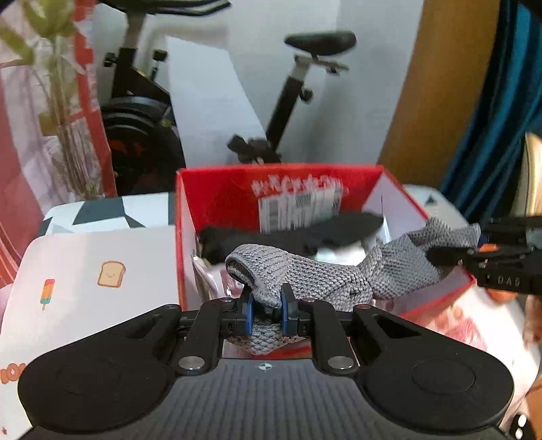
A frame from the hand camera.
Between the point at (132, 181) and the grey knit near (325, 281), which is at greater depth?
The point at (132, 181).
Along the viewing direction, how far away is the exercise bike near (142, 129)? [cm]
75.8 cm.
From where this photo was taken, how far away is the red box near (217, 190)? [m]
0.320 m.
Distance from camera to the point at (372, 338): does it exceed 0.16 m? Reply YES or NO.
NO.
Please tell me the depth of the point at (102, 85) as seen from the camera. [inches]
24.6 in.
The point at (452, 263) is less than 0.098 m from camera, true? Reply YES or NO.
NO.
